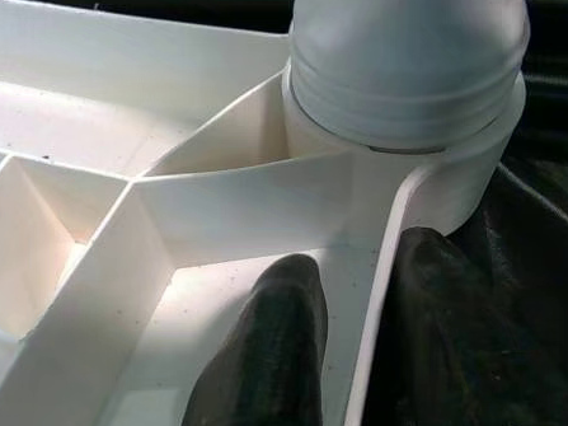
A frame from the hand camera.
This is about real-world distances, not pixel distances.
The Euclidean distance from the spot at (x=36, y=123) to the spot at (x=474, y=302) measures 15.9 cm.
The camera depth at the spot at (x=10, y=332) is 9.9 cm.
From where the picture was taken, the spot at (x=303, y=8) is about 9.2 cm away.
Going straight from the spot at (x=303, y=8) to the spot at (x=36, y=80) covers 12.7 cm.
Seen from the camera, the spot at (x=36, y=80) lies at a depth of 18.1 cm.
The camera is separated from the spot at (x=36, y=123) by 17.6 cm.
